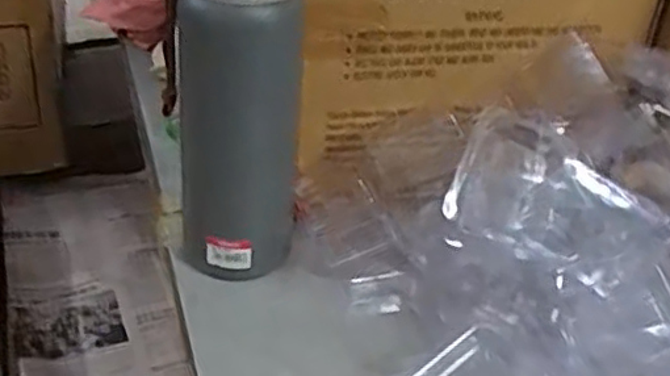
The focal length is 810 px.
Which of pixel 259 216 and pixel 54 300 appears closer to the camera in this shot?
pixel 259 216

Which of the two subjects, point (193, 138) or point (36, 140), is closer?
point (193, 138)

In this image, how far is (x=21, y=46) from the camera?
41.97 inches

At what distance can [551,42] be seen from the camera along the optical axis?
24.97 inches

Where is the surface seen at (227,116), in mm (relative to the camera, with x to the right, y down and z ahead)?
(-74, -50, 555)

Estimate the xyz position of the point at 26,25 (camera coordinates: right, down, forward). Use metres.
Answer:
(-0.411, -0.217, 1.051)

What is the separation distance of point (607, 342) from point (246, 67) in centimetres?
28.1

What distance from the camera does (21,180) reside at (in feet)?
4.151

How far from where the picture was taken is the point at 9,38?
106.1 cm

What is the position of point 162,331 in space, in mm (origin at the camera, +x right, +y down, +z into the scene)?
(-224, 187, 1039)

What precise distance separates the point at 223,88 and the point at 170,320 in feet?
1.925

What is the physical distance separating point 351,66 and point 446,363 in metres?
0.237

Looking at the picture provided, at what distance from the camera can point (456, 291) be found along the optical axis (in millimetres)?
581

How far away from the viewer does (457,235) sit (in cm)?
56.2

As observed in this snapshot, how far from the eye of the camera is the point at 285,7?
49.4cm

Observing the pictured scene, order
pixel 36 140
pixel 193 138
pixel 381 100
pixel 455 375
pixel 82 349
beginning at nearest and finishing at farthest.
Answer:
1. pixel 455 375
2. pixel 193 138
3. pixel 381 100
4. pixel 82 349
5. pixel 36 140

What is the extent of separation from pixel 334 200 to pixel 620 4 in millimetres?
265

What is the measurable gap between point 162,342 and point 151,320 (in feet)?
0.146

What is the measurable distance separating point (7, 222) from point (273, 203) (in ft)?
2.462

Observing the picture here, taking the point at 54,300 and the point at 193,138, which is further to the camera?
the point at 54,300

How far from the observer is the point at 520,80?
2.122ft

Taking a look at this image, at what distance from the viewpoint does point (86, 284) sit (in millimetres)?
1111

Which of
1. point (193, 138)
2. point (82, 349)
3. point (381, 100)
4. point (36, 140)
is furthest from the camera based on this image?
point (36, 140)
